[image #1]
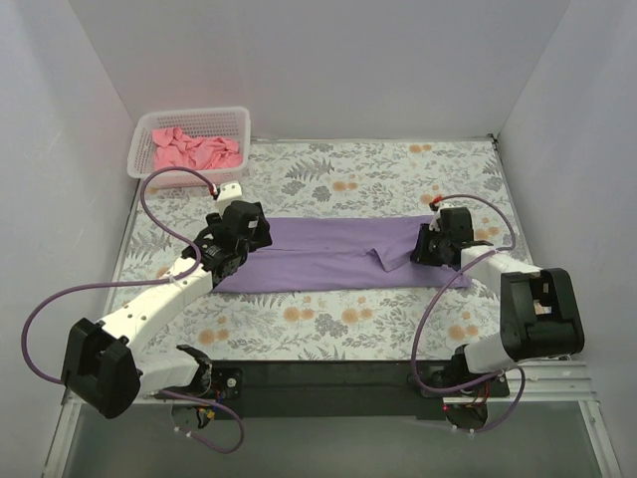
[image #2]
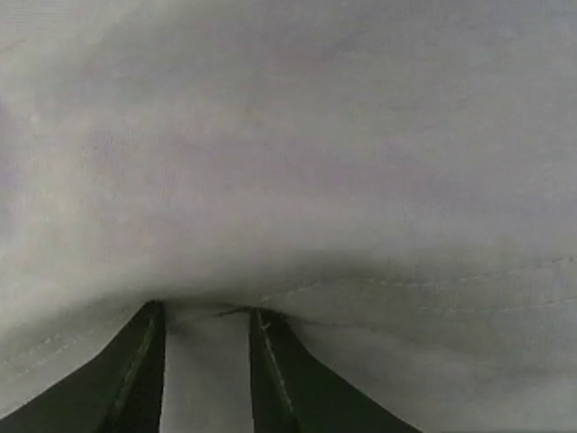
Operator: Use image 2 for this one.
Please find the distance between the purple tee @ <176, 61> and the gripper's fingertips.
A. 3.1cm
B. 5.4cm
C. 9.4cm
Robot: B
